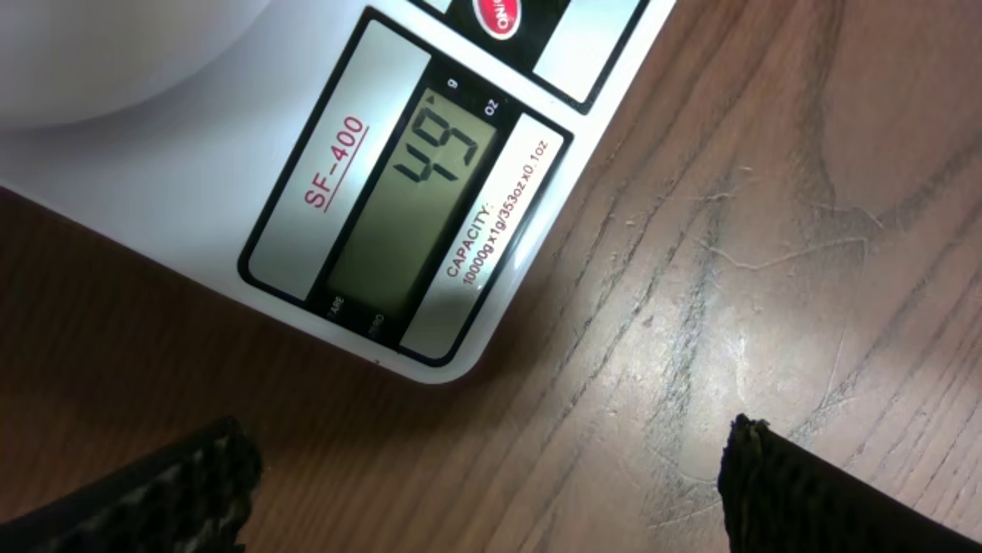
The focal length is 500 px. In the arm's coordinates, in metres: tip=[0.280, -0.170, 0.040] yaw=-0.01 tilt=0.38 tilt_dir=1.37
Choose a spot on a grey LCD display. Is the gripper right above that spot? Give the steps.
Grey LCD display: at (415, 200)
Where the gripper would land: (477, 376)
Gap right in the image ≈ -0.016 m
Gap up in the image ≈ 0.050 m
Image right, in the arm's axes = (cos(yaw), sin(yaw)) = (cos(-0.01), sin(-0.01)) = (1.000, -0.010)
Image up, in the arm's axes = (-sin(yaw), cos(yaw)) = (0.010, 1.000)
Move = gap right × image right + gap up × image up = -0.016 × (1.000, -0.010) + 0.050 × (0.010, 1.000) = (-0.015, 0.050) m
Goal = tip + move = (0.280, -0.170) + (-0.015, 0.050) = (0.265, -0.120) m
Length of the move = √((-0.015)² + 0.050²) = 0.052 m
Lined up (within 0.02 m)? 0.052 ≥ 0.02, so no
